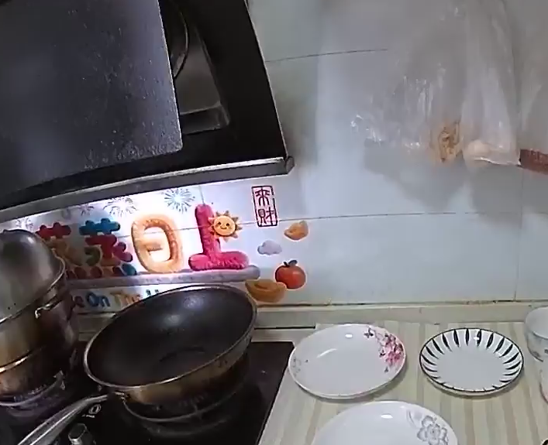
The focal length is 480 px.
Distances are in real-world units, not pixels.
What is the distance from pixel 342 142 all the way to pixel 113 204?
499 mm

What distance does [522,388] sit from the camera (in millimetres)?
669

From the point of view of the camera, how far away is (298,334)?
94.6 centimetres

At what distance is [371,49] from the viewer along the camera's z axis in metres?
0.74

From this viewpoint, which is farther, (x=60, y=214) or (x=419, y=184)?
(x=60, y=214)

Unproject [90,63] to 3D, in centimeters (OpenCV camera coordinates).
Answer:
(-27.4, -23.8, 63.3)

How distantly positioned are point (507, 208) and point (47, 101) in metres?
0.80

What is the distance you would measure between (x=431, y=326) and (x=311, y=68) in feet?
1.77

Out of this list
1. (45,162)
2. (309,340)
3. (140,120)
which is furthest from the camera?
(309,340)

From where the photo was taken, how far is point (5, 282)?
0.78 metres

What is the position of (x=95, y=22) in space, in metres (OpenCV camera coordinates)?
(-0.263, -0.287, 0.602)

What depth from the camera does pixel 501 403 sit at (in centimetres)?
64.8

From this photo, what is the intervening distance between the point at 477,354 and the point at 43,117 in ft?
2.80

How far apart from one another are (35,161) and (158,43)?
12.50 inches

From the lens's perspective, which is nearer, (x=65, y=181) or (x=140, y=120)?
(x=140, y=120)

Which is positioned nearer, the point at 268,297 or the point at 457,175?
the point at 457,175

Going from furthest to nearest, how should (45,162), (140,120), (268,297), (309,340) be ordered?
(268,297), (309,340), (45,162), (140,120)

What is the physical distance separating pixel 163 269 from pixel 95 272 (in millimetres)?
192

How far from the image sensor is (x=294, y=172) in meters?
0.86

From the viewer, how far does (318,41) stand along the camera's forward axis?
0.76 metres

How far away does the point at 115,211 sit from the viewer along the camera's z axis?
995mm

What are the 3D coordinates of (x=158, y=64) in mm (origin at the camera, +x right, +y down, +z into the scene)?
(-161, -213, 605)

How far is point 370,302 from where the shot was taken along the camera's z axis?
0.93m
